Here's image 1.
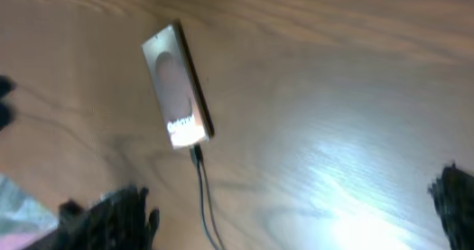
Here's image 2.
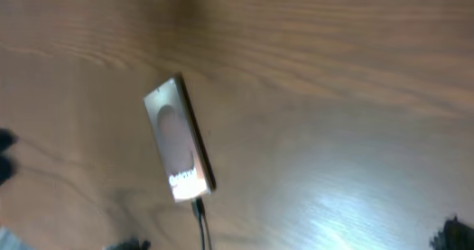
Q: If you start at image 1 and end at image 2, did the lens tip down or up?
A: Up
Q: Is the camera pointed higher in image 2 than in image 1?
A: Yes
